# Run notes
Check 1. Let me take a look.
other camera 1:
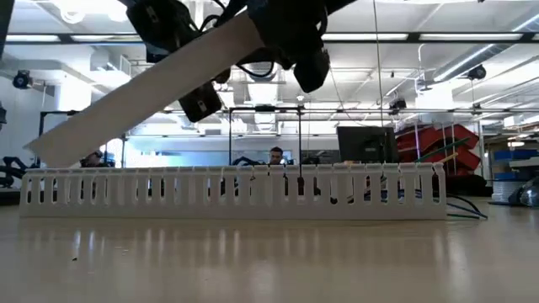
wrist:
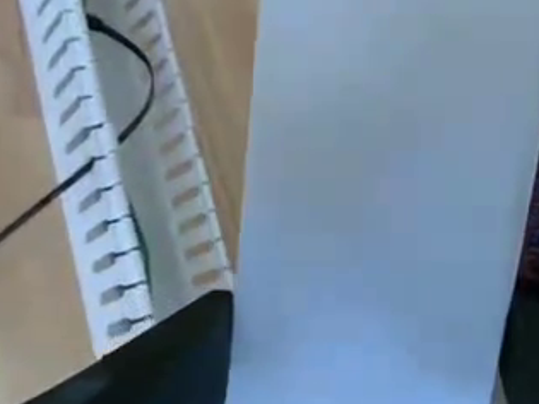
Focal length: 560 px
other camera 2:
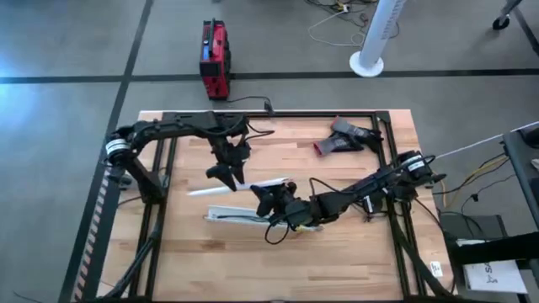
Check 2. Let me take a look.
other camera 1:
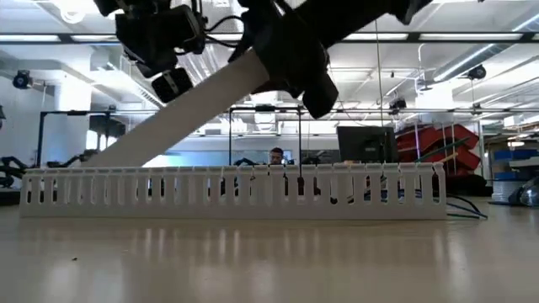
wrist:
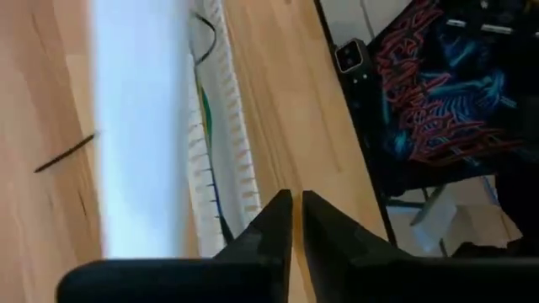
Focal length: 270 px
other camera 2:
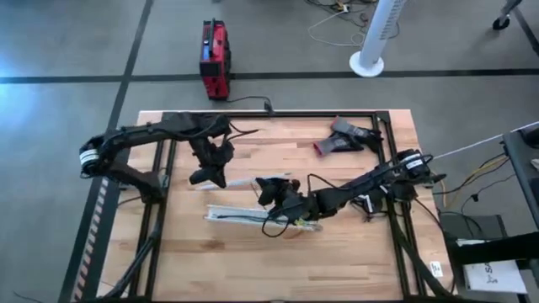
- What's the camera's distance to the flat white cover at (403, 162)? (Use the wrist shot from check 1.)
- 9.2 centimeters.
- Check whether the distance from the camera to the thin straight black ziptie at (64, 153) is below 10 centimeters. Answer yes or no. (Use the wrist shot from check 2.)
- No.
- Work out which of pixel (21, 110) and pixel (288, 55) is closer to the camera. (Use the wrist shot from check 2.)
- Pixel (21, 110).
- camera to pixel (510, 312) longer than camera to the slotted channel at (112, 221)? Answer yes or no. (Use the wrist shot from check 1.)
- No.
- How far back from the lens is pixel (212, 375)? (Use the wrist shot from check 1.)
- 9.1 centimeters.
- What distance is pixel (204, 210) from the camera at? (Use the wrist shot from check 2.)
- 28.7 centimeters.
